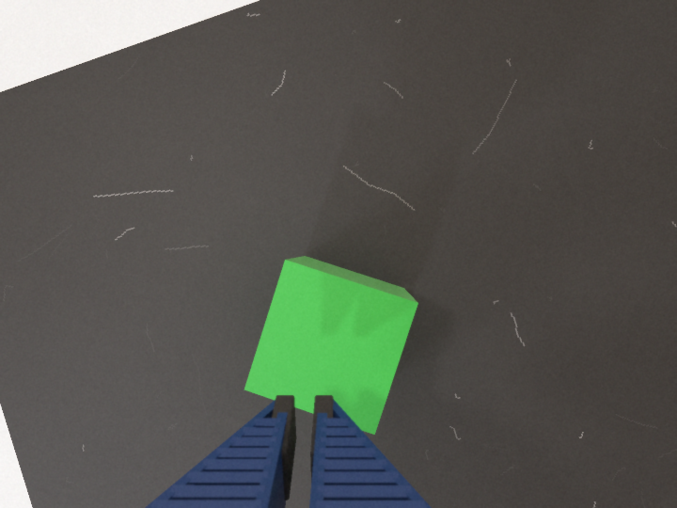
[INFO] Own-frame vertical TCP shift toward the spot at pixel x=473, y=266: Up
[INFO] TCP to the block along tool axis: 29 mm
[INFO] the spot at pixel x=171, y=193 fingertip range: 135 mm
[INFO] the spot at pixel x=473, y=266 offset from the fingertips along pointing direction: 81 mm
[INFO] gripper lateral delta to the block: Right by 8 mm
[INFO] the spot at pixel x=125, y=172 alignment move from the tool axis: Left by 98 mm; up by 55 mm
